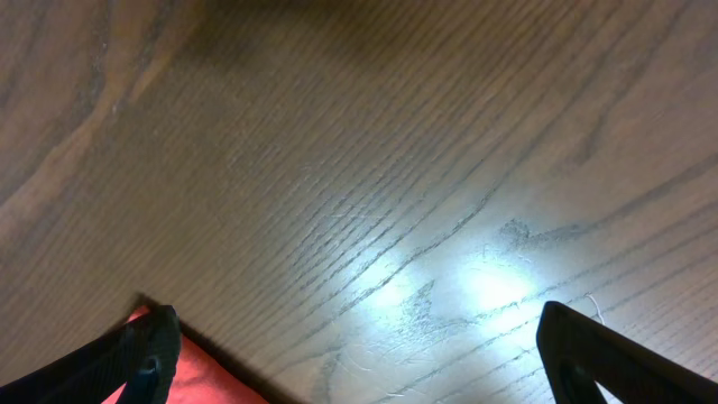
> How far forward of the tool tip is the red cloth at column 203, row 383, along the tool axis?
9.4 cm
> Tell me how to nudge the arm so it's aiming right at the red cloth.
Left by 10.1 cm, down by 13.8 cm
